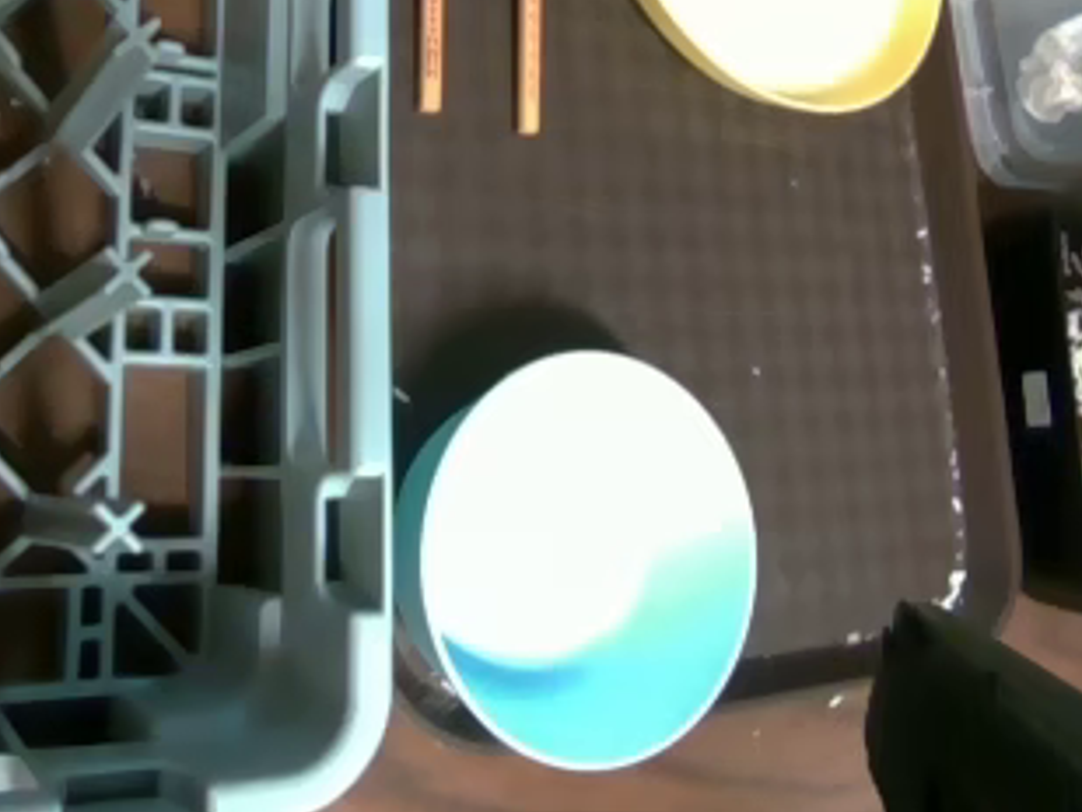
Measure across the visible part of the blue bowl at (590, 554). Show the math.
True size ≈ 12.1 cm
Edge pixels: (574, 351), (574, 771)
Size in pixels = 771 - 351 = 420 px
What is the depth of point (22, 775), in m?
0.228
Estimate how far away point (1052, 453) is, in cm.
47.0
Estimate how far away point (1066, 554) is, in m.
0.461
